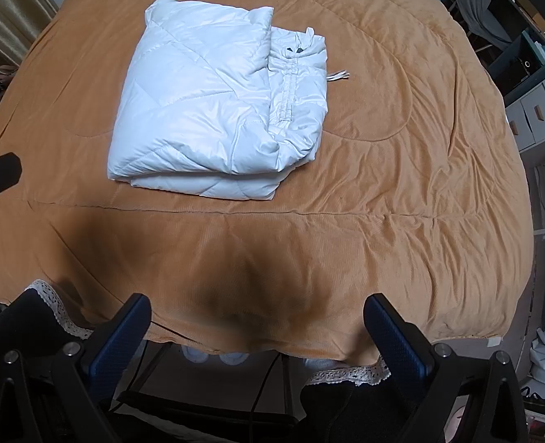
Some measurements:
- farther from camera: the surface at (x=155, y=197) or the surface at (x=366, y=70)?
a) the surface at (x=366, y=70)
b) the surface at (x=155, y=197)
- a)
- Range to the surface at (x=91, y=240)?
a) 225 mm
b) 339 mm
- b)
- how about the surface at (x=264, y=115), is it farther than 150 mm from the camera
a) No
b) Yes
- b)
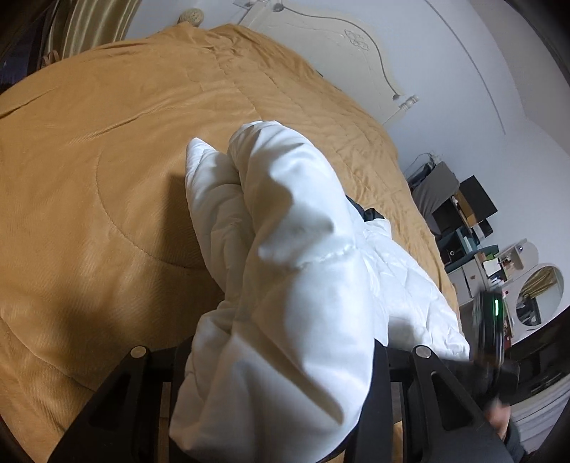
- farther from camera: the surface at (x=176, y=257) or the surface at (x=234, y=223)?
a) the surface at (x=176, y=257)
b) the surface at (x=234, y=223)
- a)
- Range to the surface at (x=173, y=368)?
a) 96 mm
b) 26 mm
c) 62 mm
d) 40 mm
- c)
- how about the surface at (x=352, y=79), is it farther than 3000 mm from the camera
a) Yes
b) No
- b)
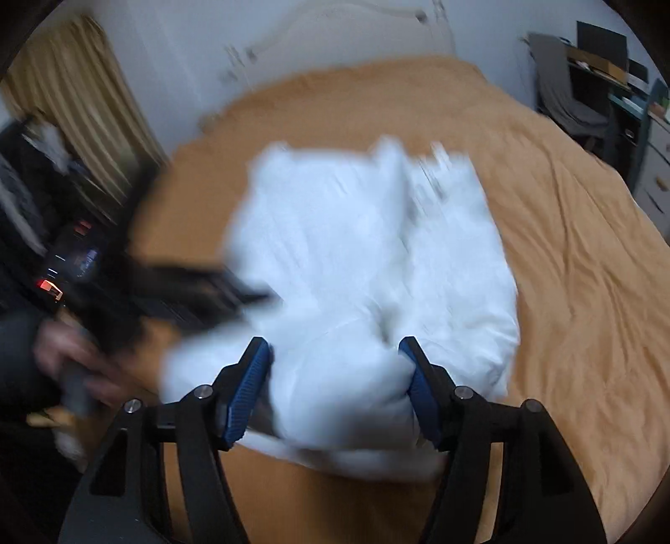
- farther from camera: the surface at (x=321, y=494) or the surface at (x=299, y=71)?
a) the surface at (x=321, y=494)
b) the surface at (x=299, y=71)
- b)
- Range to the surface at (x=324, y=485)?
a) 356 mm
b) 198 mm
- b)
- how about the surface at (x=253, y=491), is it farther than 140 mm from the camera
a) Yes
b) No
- a)
